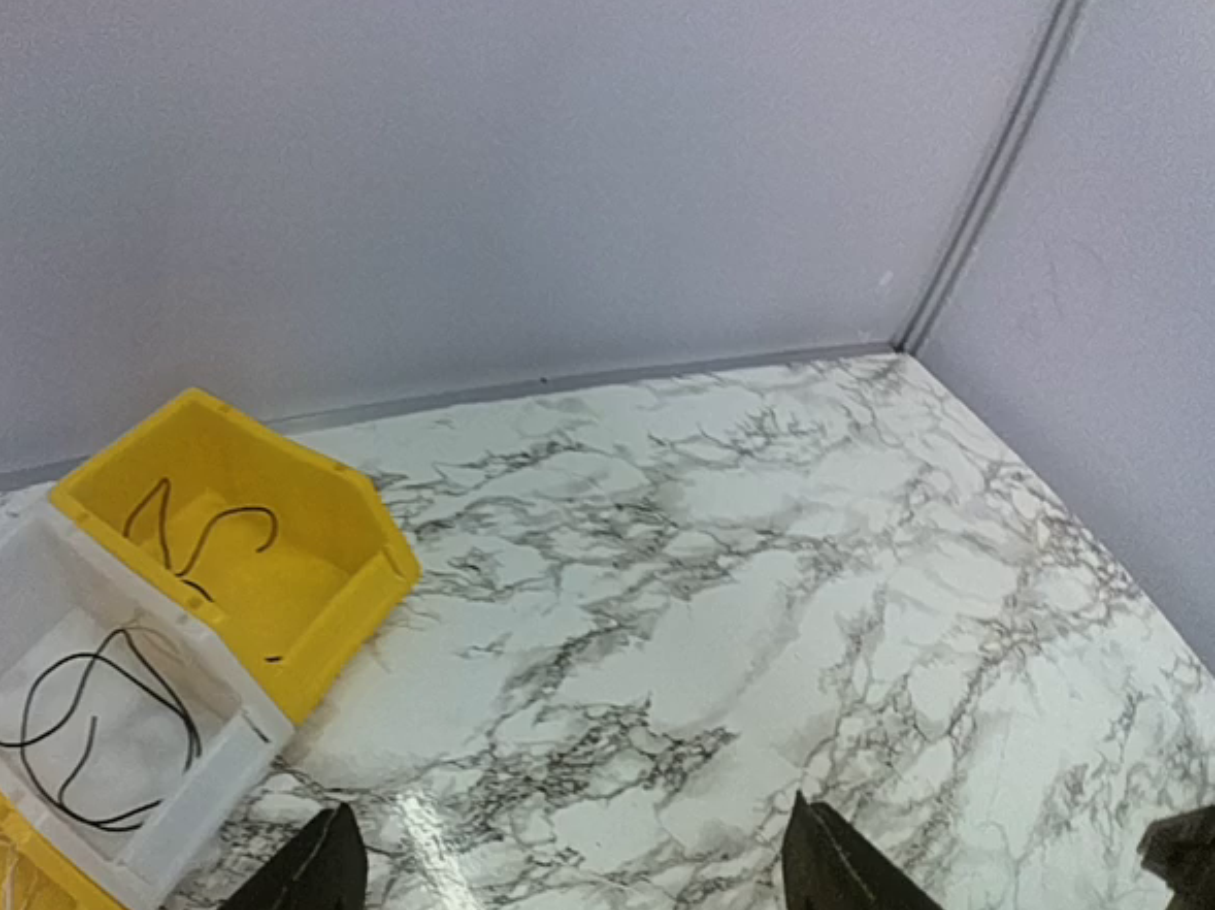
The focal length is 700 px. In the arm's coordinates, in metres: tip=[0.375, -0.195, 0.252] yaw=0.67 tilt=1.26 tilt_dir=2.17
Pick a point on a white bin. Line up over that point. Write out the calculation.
White bin: pixel (44, 595)
Where the gripper would land: below the picture
Error right in the picture: about -0.253 m
Error up in the picture: about 0.154 m
Picture right, in the arm's axes = (cos(yaw), sin(yaw)) = (cos(0.67), sin(0.67)) = (0.784, 0.621)
Picture up, in the arm's axes = (-sin(yaw), cos(yaw)) = (-0.621, 0.784)
Move = error right * picture right + error up * picture up = -0.253 * (0.784, 0.621) + 0.154 * (-0.621, 0.784) = (-0.294, -0.036) m
Goal = tip + move = (0.375, -0.195) + (-0.294, -0.036) = (0.081, -0.231) m
Distance to move = sqrt((-0.294)^2 + (-0.036)^2) = 0.296 m
Lined up before moving (within 0.02 m)? 0.296 >= 0.02, so no
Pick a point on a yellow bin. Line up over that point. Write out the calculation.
Yellow bin: pixel (269, 537)
Where the gripper would land: below the picture
Error right in the picture: about -0.141 m
Error up in the picture: about 0.246 m
Picture right, in the arm's axes = (cos(yaw), sin(yaw)) = (cos(0.67), sin(0.67)) = (0.784, 0.621)
Picture up, in the arm's axes = (-sin(yaw), cos(yaw)) = (-0.621, 0.784)
Move = error right * picture right + error up * picture up = -0.141 * (0.784, 0.621) + 0.246 * (-0.621, 0.784) = (-0.263, 0.105) m
Goal = tip + move = (0.375, -0.195) + (-0.263, 0.105) = (0.112, -0.090) m
Distance to move = sqrt((-0.263)^2 + 0.105^2) = 0.283 m
Lined up before moving (within 0.02 m)? 0.283 >= 0.02, so no
